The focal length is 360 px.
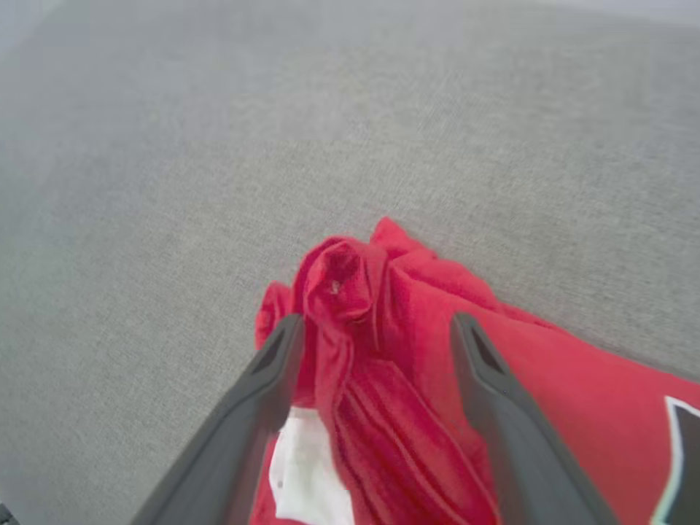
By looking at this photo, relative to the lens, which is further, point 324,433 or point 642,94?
point 642,94

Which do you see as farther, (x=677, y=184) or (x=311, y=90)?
(x=311, y=90)

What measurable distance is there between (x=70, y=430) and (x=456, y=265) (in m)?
0.26

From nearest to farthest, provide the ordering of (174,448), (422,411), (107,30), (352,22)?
1. (422,411)
2. (174,448)
3. (352,22)
4. (107,30)

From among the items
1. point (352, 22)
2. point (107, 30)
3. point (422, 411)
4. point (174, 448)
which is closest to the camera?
point (422, 411)

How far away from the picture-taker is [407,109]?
24.2 centimetres

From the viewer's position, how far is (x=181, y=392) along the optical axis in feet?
0.68

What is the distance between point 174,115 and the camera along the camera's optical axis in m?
0.30

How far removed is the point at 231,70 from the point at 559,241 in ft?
0.94

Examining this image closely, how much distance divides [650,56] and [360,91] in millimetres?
195

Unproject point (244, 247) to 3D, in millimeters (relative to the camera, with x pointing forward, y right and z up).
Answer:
(227, -65, 9)

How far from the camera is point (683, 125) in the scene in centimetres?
19.3

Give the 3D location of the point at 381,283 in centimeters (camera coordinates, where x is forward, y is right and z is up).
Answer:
(15.1, 1.4, -0.9)

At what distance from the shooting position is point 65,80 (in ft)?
1.25

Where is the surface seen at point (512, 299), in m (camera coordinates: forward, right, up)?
(0.176, 0.081, -0.018)

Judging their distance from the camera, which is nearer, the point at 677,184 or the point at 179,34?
the point at 677,184

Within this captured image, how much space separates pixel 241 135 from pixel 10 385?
0.24 metres

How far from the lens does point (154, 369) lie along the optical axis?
218 mm

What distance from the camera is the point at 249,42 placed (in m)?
0.32

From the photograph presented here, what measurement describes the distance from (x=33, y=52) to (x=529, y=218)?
0.61 metres

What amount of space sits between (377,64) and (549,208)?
0.553 feet

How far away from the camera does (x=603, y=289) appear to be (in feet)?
0.55

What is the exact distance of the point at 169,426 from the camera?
206 mm
